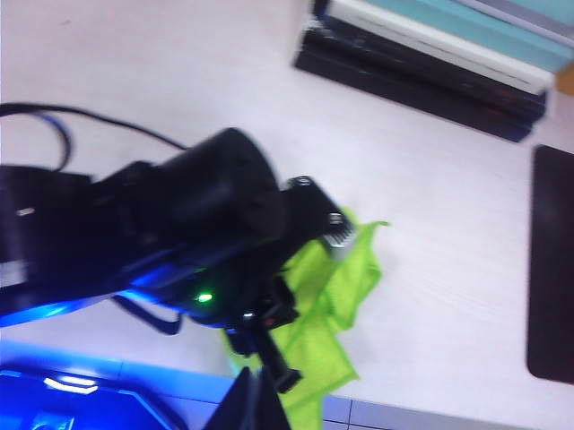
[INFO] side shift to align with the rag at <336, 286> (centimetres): right by 4.4
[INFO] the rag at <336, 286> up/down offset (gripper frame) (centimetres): down by 16.3
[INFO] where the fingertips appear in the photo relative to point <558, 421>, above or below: above
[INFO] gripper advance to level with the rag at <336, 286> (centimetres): 21.4
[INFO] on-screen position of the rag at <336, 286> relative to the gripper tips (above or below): above
